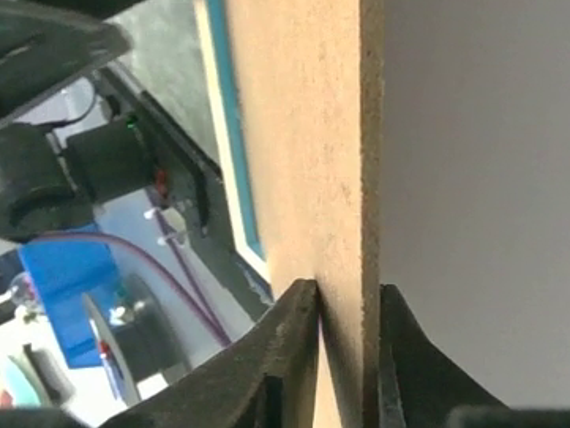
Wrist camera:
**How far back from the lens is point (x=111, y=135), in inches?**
That's 23.2 inches.

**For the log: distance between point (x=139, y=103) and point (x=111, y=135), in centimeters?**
Roughly 4.2 centimeters in a straight line.

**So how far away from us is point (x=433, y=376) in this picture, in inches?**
Its depth is about 3.5 inches.

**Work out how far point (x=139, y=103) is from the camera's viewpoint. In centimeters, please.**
That's 61.2 centimeters.

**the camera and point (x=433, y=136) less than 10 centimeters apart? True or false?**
false

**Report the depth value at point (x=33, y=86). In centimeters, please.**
34.2 centimeters.

